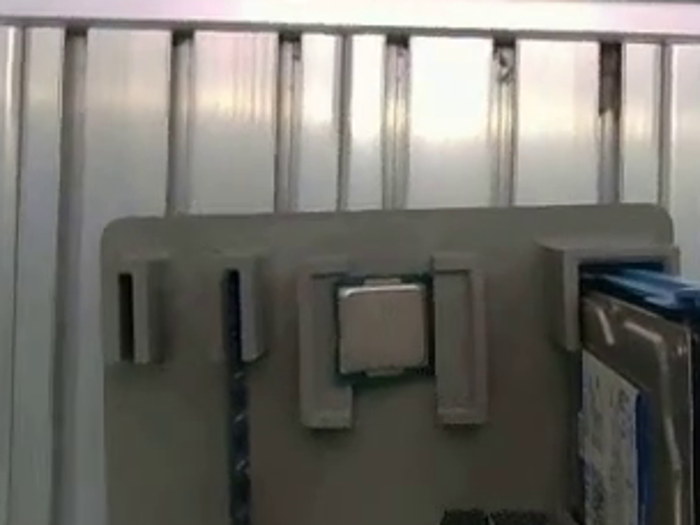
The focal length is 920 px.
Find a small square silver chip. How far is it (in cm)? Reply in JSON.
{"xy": [381, 323], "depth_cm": 32.1}
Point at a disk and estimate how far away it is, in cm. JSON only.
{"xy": [643, 434], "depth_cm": 21.8}
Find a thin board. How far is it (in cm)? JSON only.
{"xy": [240, 447], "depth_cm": 31.6}
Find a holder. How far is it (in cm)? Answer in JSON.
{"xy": [390, 477], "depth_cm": 32.8}
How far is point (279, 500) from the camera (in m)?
0.33
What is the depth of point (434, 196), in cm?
34.0
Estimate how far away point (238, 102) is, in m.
0.34
